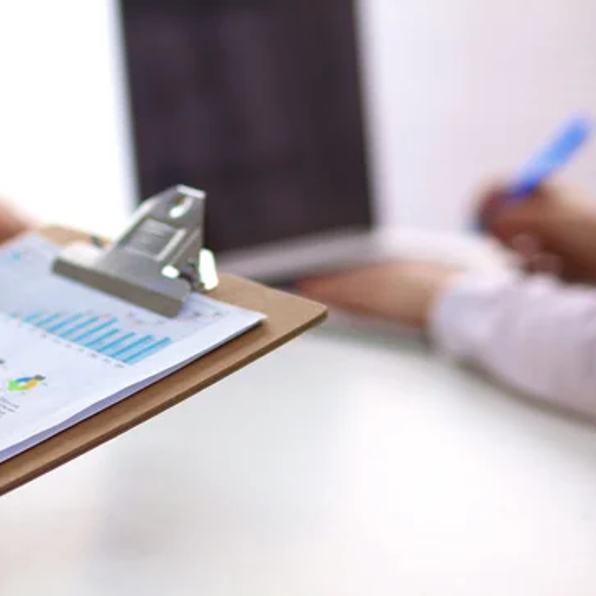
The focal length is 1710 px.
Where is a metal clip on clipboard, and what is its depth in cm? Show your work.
Location: (150, 255)
Endpoints: (56, 273), (201, 237)
Apparent span = √((201 − 56)² + (273 − 237)²) = 149 px
Physical span ≈ 7.3 cm
Distance from the camera = focal length × physical span / apparent span = 1710 × 7.3 / 149 = 83.8 cm
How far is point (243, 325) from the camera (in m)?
0.789
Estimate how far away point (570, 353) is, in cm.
98.5
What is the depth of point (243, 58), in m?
1.188
